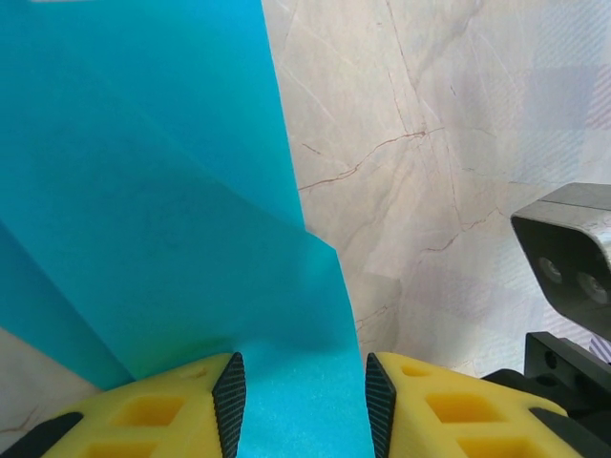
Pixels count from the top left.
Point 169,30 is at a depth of 6.7 centimeters.
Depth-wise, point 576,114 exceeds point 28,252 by 18.4 centimeters.
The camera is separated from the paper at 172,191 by 7.3 centimeters.
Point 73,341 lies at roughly 6.7 centimeters from the camera.
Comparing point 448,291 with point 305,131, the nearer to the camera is point 305,131.
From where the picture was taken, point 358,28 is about 9.9 centimeters away.
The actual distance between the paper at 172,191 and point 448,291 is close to 13.7 centimeters.
